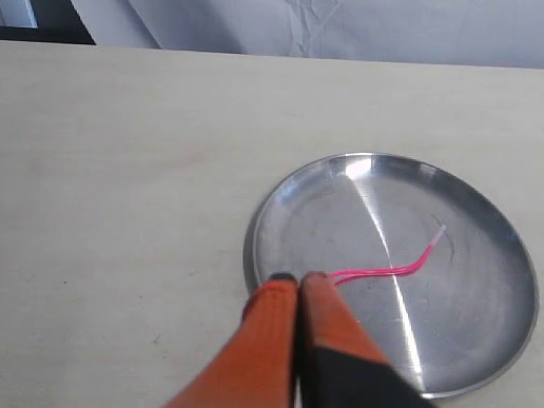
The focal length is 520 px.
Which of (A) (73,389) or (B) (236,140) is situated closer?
(A) (73,389)

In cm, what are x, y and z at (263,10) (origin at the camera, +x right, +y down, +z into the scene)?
(-1.4, -30.3, 79.7)

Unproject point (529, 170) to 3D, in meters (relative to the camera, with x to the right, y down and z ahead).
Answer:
(0.298, -0.039, 0.590)

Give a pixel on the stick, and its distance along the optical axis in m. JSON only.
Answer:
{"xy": [387, 272], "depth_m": 0.481}

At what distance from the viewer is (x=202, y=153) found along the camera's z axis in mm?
568

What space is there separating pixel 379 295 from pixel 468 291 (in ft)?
0.277

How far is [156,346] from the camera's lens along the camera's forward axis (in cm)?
42.6

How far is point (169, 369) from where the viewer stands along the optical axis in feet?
1.361

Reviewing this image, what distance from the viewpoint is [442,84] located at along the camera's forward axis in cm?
68.6

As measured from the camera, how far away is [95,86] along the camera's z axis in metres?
0.625

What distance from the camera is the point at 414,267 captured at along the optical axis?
485mm

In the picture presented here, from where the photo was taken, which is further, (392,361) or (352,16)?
(352,16)

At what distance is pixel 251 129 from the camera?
599mm

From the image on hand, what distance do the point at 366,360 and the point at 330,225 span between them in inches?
17.05

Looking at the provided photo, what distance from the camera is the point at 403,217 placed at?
0.525 m

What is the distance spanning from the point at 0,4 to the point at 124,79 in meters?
0.557

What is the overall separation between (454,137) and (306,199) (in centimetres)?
22.0

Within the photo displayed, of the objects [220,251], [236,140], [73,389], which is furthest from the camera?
[236,140]
